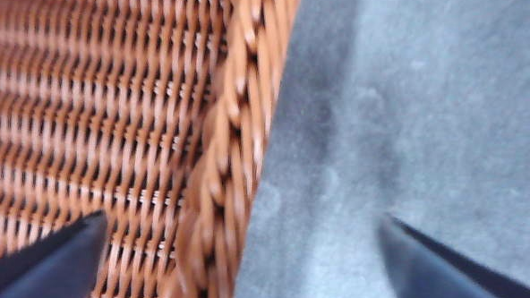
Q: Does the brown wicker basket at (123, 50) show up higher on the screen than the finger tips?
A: yes
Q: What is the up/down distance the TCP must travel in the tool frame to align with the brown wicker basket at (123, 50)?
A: up by 4.7 cm
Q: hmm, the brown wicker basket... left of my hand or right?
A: left
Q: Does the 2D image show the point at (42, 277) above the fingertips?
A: no
